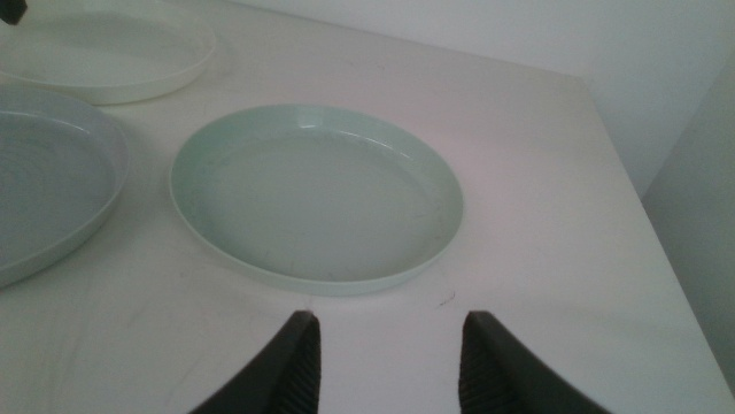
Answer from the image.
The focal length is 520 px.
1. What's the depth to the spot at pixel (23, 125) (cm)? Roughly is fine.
It's 35 cm away.
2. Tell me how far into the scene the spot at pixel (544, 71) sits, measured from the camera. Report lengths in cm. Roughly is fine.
That's 60 cm.
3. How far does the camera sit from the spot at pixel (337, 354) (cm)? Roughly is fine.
26 cm from the camera.
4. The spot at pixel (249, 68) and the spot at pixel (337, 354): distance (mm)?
Straight line: 307 mm.
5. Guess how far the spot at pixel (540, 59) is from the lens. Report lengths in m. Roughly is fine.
It's about 0.60 m away.
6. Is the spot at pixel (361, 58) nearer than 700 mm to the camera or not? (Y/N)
Y
